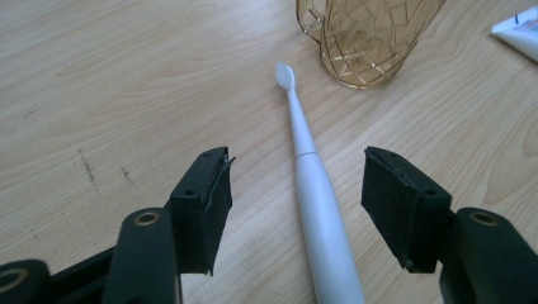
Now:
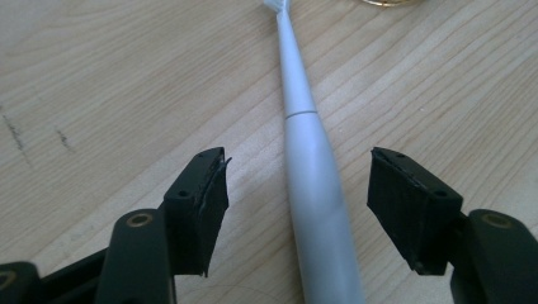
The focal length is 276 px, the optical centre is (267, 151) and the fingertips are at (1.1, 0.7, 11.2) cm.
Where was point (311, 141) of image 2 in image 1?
[315, 172]
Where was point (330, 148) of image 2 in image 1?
[329, 180]
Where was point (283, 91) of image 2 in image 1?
[293, 141]
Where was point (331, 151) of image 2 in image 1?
[330, 182]
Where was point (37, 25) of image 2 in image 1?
[115, 96]
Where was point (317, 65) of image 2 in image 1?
[316, 125]
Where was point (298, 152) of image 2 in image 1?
[306, 180]
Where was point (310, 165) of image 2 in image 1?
[315, 190]
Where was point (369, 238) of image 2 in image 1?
[363, 250]
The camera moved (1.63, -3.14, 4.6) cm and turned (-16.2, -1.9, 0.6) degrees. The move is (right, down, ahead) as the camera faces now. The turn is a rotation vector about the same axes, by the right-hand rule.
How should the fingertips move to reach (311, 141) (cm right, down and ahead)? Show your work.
Match in image 1: (315, 172)
Lens distortion: small
Corrected for the turn = (315, 172) rotated by (16.2, 1.9, -0.6) degrees = (325, 92)
Parallax in y = 92 - 141 = -49 px
Pixels from centre = 92 - 151 = -59 px
Depth = (focal length * move down - pixels from centre * move ahead) / parallax = (276 * (-3.14) - (-59) * 4.6) / (-49) = (-866.64 - (-271.4)) / (-49) = -595.24 / (-49) = 12.1 cm
Right of the camera = (x - centre x) * depth / focal length = (311 - 267) * 12.1 / 276 = 1.9 cm
Down from the camera = (y - centre y) * depth / focal length = (141 - 151) * 12.1 / 276 = -0.4 cm
Offset = (right, down, depth) - fingertips = (1.9, -0.4, 12.1) - (1.1, 0.7, 11.2) = (0.8, -1.1, 0.9) cm
Is that point where the fingertips would close? maybe
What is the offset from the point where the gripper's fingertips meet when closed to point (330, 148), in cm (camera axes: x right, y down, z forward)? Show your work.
Match in image 1: (329, 180)
Lens distortion: small
Corrected for the turn = (329, 180) rotated by (16.2, 1.9, -0.6) degrees = (339, 101)
Parallax in y = 101 - 148 = -47 px
Pixels from centre = 101 - 151 = -50 px
Depth = (focal length * move down - pixels from centre * move ahead) / parallax = (276 * (-3.14) - (-50) * 4.6) / (-47) = (-866.64 - (-230)) / (-47) = -636.64 / (-47) = 13.5 cm
Right of the camera = (x - centre x) * depth / focal length = (330 - 267) * 13.5 / 276 = 3.1 cm
Down from the camera = (y - centre y) * depth / focal length = (148 - 151) * 13.5 / 276 = -0.1 cm
Offset = (right, down, depth) - fingertips = (3.1, -0.1, 13.5) - (1.1, 0.7, 11.2) = (2.0, -0.8, 2.3) cm
Is that point where the fingertips would close? no
